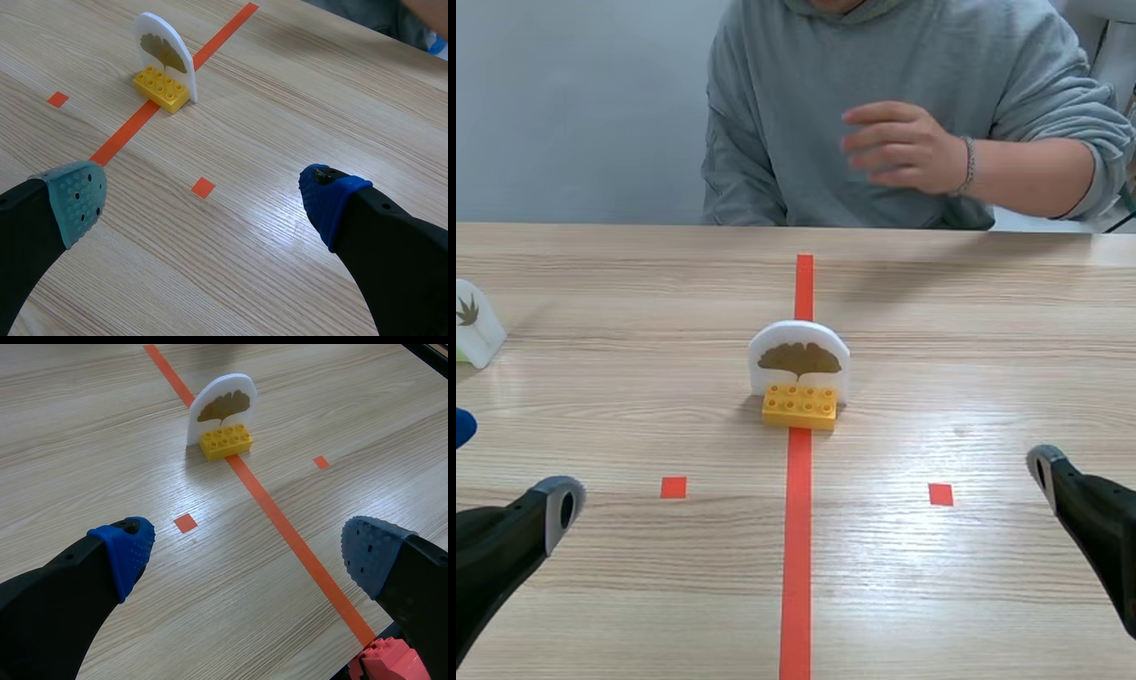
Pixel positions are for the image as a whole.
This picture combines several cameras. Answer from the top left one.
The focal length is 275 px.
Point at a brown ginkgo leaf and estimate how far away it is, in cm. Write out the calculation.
Pixel: (166, 53)
Endpoints: (144, 34), (183, 73)
Size in the image = √((183 - 144)² + (73 - 34)²) = 55 px
Real size ≈ 5.8 cm
Depth = focal length × real size / size in the image = 275 × 5.8 / 55 = 29.0 cm
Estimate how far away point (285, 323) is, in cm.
24.8
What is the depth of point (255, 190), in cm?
30.7
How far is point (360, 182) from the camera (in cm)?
9.2
